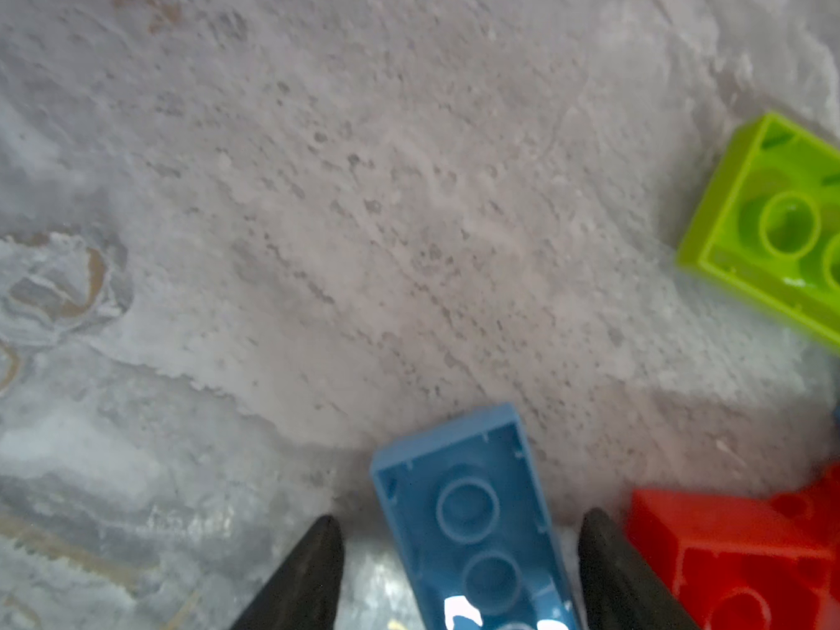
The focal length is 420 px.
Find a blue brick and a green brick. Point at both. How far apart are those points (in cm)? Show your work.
Blue brick: at (454, 477), depth ≈ 8.4 cm
Green brick: at (806, 231), depth ≈ 8.8 cm
Offset across the image ≈ 8.8 cm
Depth offset = 8.8 − 8.4 = 0.4 cm
Total distance = √(offset across the image² + depth offset²) = √(8.8² + 0.4²) = 8.8 cm
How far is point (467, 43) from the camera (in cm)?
9.1
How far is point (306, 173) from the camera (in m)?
0.091
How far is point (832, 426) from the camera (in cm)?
10.4
